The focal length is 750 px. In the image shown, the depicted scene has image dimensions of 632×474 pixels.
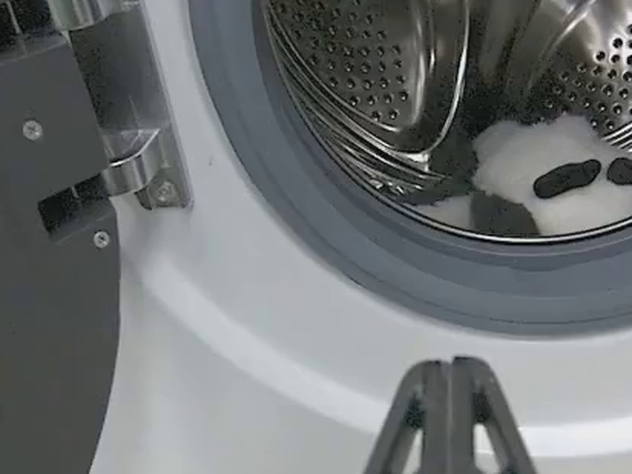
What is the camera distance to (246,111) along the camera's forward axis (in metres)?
0.41

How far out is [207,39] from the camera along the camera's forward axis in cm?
40.0

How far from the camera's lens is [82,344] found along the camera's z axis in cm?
38.6

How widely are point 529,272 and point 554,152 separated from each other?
13.5 cm

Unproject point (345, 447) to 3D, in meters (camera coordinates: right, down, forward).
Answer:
(0.019, 0.135, 0.480)

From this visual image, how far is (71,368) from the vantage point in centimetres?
38.4

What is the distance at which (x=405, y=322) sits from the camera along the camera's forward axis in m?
0.45

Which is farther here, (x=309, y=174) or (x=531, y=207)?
(x=531, y=207)

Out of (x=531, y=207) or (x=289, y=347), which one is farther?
(x=531, y=207)

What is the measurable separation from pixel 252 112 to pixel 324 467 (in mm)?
229

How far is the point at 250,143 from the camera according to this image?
0.42 meters

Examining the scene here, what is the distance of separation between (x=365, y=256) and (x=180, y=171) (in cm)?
10.9

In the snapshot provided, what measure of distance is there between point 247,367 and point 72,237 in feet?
0.46

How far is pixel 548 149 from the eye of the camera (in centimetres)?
56.2

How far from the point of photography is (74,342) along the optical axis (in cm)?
38.4

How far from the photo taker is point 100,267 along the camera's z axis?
0.39m

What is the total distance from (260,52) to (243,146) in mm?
49

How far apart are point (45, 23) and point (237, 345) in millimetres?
198

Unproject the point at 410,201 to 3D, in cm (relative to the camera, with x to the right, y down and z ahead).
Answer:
(6.5, -2.4, 52.4)

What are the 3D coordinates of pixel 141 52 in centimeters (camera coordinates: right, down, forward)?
(-8.1, -8.7, 40.6)
